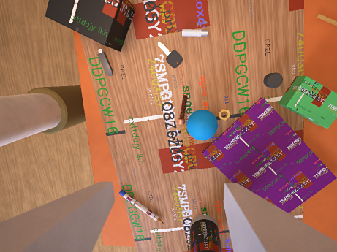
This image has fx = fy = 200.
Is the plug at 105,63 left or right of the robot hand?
Hmm, left.
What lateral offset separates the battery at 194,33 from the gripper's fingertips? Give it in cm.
Just about 1.9 cm right.
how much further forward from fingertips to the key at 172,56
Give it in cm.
30.3 cm more.
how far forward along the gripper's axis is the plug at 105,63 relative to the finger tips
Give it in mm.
Looks like 300 mm.
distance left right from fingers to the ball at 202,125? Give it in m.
Roughly 0.033 m right.
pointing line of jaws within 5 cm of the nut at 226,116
No
